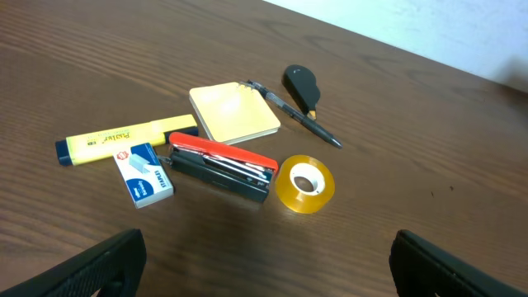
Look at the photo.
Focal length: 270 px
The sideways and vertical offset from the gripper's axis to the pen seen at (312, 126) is 5.6 cm right and 4.6 cm down.
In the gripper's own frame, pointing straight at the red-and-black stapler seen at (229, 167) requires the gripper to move down.
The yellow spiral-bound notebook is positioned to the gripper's left.
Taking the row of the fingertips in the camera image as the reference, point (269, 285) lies below it.
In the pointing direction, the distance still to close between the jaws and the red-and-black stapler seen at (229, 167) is 13.9 cm.
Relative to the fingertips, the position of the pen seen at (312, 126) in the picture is higher.
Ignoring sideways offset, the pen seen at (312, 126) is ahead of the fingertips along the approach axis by 23.1 cm.
